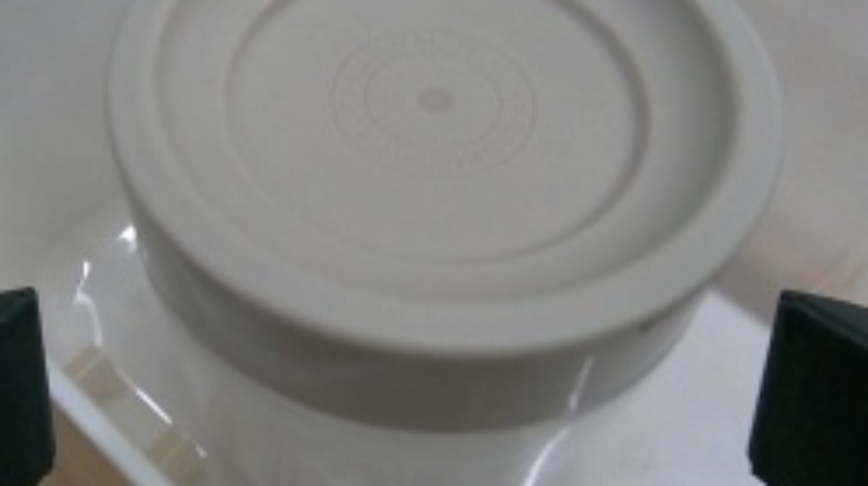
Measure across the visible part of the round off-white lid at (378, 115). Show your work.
Physical size ≈ 7.6 cm
Endpoints: (113, 115), (775, 115)
Size in pixels = 775 − 113 = 662 px
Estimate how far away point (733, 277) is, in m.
0.175
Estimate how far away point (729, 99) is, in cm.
8.9
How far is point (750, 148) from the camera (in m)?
0.085
